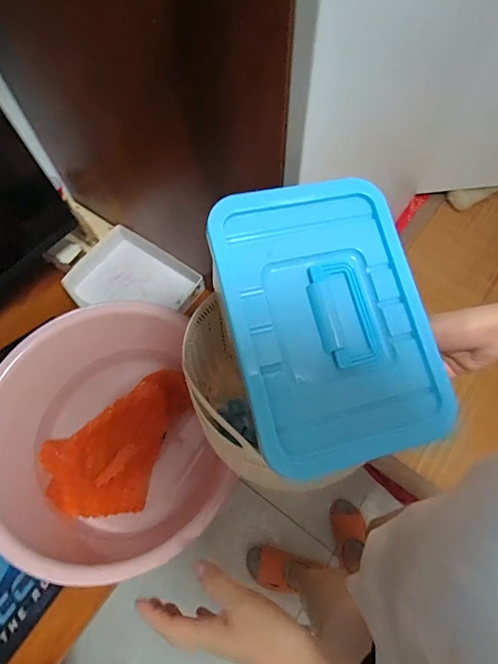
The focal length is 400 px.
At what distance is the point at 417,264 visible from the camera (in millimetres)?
1163

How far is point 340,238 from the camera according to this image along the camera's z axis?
1.063 ft

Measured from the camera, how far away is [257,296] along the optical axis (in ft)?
0.997

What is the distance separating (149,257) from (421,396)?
1.981ft

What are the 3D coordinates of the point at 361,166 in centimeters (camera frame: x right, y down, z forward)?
(38.5, -56.7, 135.0)

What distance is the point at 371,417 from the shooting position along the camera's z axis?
29.3 centimetres

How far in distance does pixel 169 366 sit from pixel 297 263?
16.24 inches

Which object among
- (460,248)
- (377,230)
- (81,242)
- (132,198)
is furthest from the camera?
(460,248)

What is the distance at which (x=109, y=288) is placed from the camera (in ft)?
2.440

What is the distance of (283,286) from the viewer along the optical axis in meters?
0.311

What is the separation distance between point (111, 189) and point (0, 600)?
0.650m

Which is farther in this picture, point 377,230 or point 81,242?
point 81,242

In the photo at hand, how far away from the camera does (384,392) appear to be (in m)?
0.301

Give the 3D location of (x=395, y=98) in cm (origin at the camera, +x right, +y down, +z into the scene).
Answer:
(39.0, -62.4, 105.3)

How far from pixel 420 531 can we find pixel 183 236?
20.56 inches

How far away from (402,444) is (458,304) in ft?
3.253

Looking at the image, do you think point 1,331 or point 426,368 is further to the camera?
point 1,331

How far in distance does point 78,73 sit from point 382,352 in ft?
1.732

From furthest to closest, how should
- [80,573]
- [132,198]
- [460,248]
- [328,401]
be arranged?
[460,248]
[132,198]
[80,573]
[328,401]

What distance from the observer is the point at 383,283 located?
321mm

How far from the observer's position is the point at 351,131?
1.203 metres

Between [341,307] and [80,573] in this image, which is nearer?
[341,307]

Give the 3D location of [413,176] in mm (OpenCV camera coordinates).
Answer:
(572, -539, 1370)
